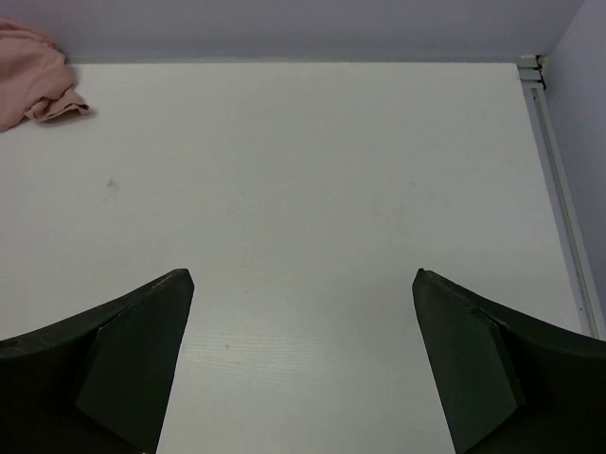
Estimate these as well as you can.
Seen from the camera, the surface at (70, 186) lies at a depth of 21.8 in.
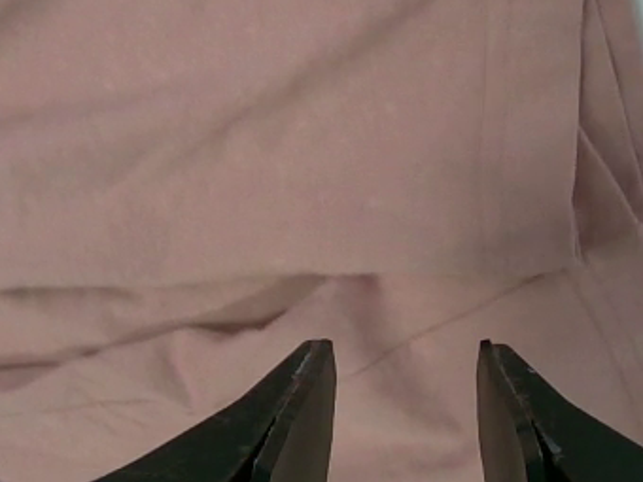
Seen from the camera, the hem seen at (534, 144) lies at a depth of 7.9 in.
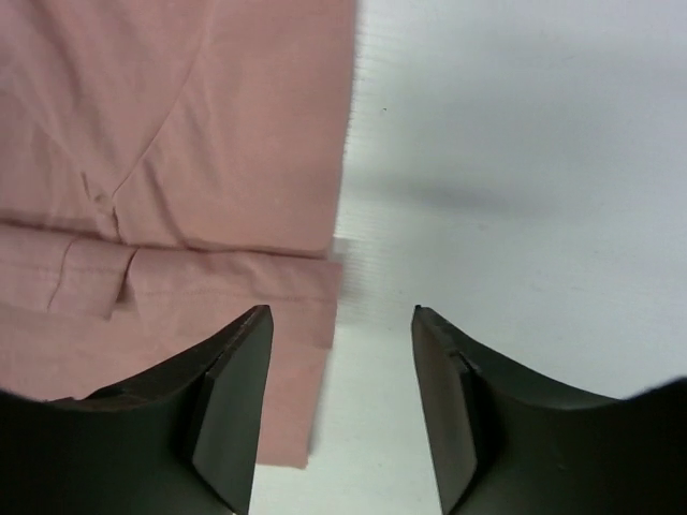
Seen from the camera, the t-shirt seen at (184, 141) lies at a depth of 9.1 in.
